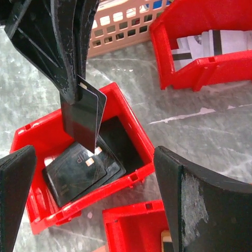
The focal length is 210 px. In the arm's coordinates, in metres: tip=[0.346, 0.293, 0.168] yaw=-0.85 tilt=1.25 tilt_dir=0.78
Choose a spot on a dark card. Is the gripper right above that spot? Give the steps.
Dark card: at (81, 118)
Where the gripper would land: (115, 174)
Error right in the picture ≈ -0.027 m
Error up in the picture ≈ 0.045 m
Picture right, in the arm's axes = (cos(yaw), sin(yaw)) = (cos(-0.85), sin(-0.85)) = (0.660, -0.751)
Picture up, in the arm's axes = (-sin(yaw), cos(yaw)) = (0.751, 0.660)
Move = error right × picture right + error up × picture up = -0.027 × (0.660, -0.751) + 0.045 × (0.751, 0.660) = (0.016, 0.050) m
New position = tip + move = (0.346, 0.293) + (0.016, 0.050) = (0.362, 0.343) m
Distance to move = √(0.016² + 0.050²) = 0.052 m
Lined up (within 0.02 m)? 0.052 ≥ 0.02, so no
